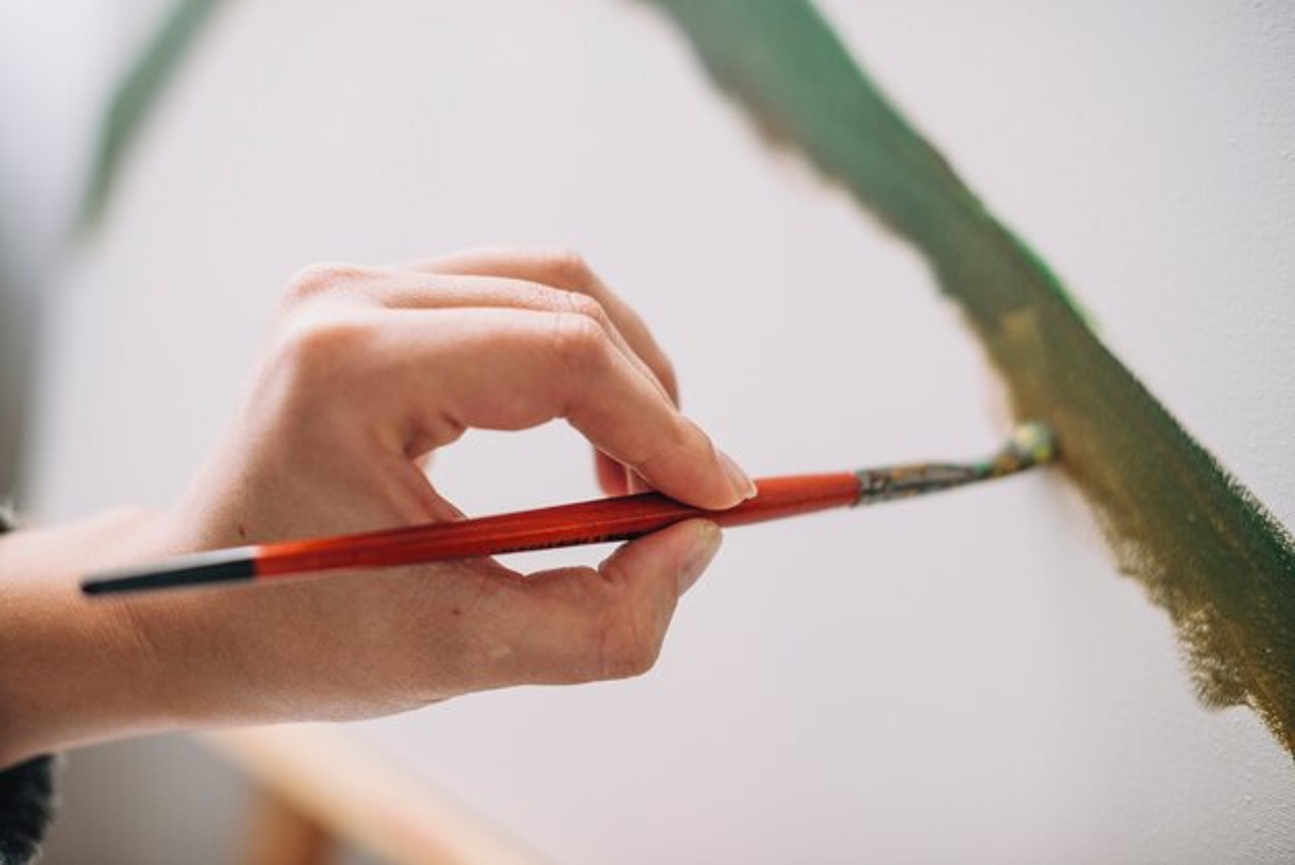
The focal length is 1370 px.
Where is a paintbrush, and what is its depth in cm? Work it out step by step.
Position in the image: (569, 522)
Opposite edges: (81, 588), (1049, 456)
Size in pixels = sqrt((1049 - 81)**2 + (588 - 456)**2) = 977 px
Actual size ~ 19.0 cm
Depth = focal length * actual size / size in pixels = 1370 * 19.0 / 977 = 26.6 cm
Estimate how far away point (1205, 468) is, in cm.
30.5
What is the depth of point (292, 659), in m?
0.296
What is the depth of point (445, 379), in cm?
26.1
